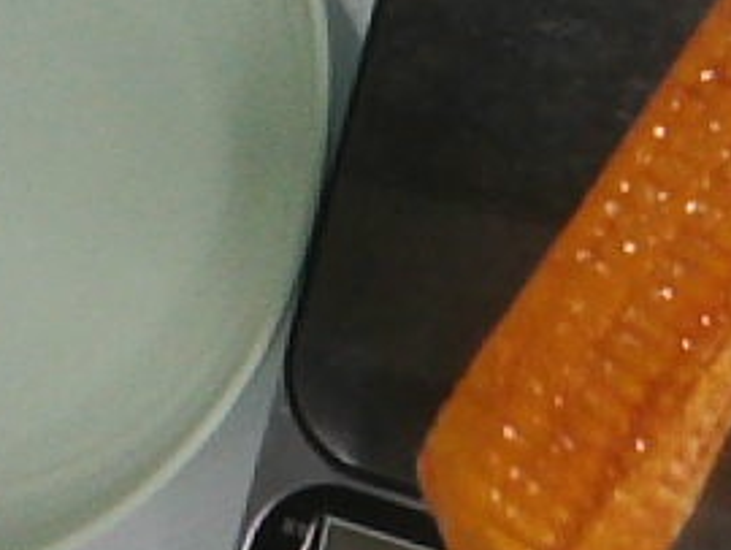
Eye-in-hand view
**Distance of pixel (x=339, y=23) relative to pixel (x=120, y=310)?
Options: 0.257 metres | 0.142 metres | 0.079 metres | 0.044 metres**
0.079 metres

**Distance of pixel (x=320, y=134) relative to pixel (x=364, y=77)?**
0.015 metres

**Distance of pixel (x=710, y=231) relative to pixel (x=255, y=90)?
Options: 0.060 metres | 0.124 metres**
0.124 metres

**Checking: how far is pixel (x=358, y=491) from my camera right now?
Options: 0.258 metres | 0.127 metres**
0.258 metres

